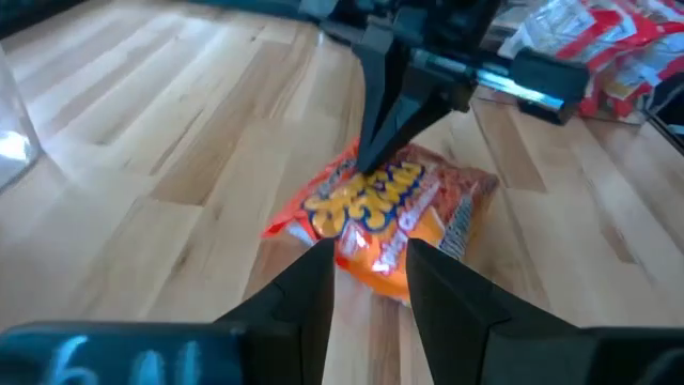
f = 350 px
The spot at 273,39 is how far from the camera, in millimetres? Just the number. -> 444
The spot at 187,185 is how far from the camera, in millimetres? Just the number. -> 244
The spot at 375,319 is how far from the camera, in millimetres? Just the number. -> 192
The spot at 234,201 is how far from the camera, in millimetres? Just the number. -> 240
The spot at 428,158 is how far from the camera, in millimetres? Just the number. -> 244
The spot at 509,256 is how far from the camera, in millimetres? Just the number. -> 237
